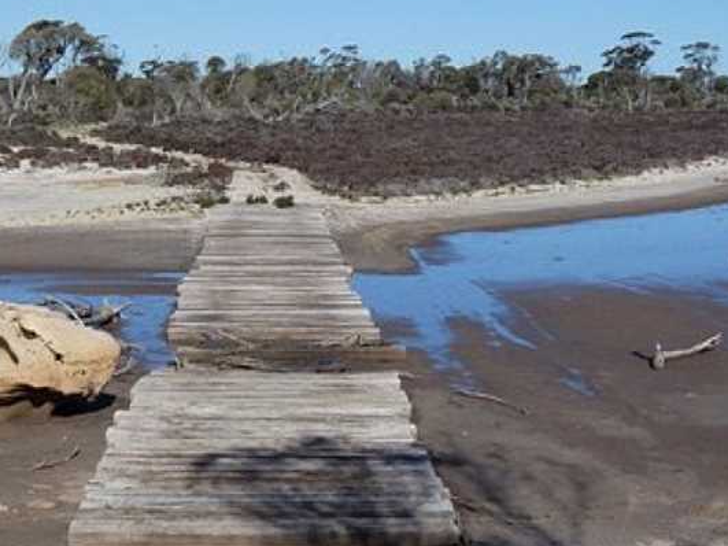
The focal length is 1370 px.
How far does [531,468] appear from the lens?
831 centimetres

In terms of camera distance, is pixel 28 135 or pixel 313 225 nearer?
pixel 313 225

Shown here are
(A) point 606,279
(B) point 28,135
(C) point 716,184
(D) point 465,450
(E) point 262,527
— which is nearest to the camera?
(E) point 262,527

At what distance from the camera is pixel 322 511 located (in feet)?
22.1

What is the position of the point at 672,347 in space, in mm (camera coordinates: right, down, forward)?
(2743, 665, 12352)

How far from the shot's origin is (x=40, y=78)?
6493cm

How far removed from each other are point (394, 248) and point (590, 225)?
563cm

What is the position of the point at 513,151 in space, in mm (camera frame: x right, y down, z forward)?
(4222, -3435, 38981)

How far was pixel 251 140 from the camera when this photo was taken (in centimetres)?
4275

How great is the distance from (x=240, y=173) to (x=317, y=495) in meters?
23.7

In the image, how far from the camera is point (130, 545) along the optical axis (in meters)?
6.32

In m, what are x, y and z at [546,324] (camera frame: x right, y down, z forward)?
(1.80, 0.51, 13.67)

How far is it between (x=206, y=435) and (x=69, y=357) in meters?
1.47

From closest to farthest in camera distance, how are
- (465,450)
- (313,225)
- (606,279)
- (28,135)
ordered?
(465,450)
(606,279)
(313,225)
(28,135)

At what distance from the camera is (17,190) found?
26.0 metres

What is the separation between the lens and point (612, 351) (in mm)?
12231

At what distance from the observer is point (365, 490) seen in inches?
279

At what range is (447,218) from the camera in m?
23.7

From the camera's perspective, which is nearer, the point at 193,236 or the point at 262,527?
the point at 262,527

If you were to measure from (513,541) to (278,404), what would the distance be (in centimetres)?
257

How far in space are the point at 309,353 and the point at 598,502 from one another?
381cm

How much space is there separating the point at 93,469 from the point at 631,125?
170 ft
